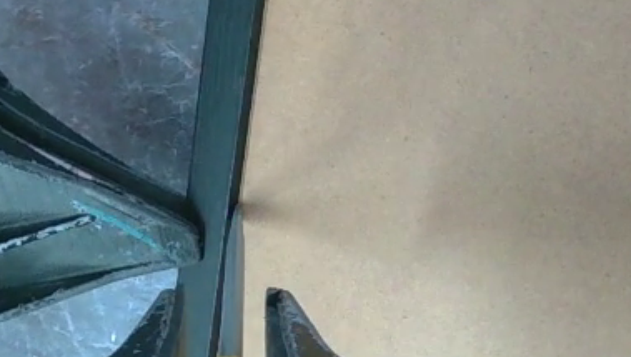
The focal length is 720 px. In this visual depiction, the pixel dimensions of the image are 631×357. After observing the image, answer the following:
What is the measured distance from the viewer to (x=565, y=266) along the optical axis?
7.19 inches

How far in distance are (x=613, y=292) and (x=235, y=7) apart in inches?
5.16

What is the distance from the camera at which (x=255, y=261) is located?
23.3 cm

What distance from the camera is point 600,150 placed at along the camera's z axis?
17.5cm

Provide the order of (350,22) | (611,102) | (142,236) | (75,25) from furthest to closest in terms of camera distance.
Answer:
(75,25) > (142,236) > (350,22) > (611,102)

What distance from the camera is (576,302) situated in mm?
182

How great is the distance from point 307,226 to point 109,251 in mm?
66

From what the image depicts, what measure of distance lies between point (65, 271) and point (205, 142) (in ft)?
0.206

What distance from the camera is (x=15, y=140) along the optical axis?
0.210 metres

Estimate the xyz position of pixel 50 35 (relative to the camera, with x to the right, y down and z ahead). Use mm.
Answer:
(-112, -60, 297)

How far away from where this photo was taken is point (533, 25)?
179 mm

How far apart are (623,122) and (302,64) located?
87 millimetres

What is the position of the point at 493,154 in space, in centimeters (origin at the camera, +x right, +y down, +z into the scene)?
(4.4, -0.6, 18.8)

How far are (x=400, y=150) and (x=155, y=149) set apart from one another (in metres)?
0.112

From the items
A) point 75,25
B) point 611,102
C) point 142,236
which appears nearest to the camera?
point 611,102

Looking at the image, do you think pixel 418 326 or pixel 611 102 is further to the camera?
pixel 418 326

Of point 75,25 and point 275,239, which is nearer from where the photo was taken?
point 275,239

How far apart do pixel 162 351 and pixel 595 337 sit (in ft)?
0.393

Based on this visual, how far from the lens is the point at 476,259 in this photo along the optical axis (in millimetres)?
194

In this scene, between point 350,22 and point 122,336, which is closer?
point 350,22

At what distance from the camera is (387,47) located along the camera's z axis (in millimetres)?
199

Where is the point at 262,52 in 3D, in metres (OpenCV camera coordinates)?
(-0.017, -0.038, 0.220)

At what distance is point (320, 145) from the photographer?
0.214 meters
